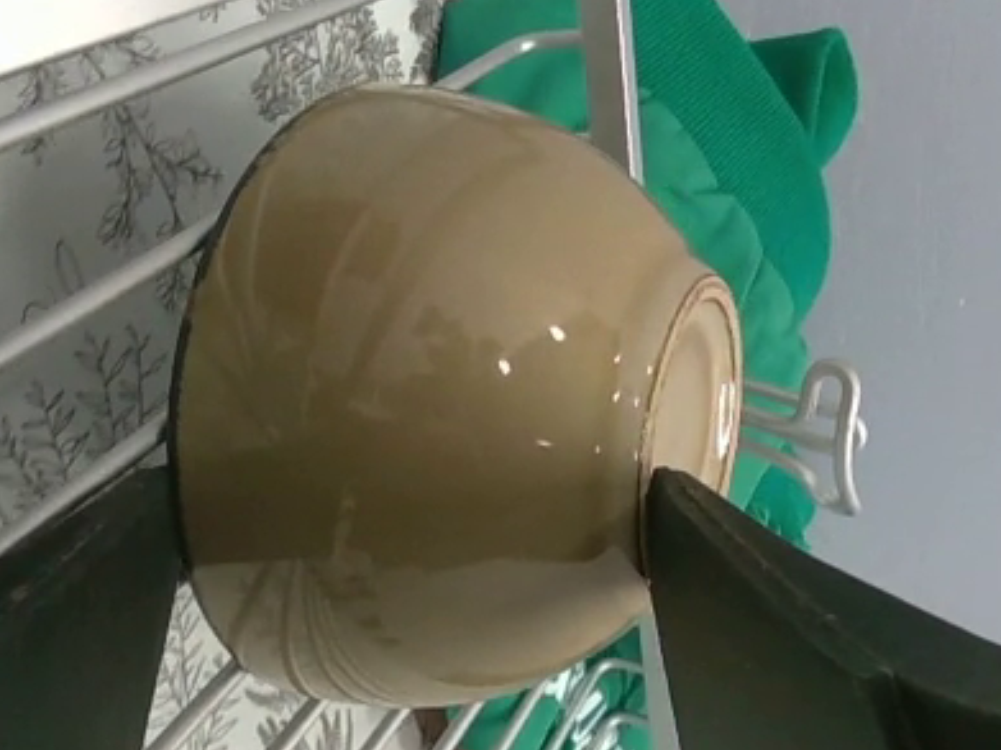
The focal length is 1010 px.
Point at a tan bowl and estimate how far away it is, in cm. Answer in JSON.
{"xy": [454, 339], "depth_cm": 13.0}
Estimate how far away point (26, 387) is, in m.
0.177
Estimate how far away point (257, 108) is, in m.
0.221
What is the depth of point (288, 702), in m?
0.252
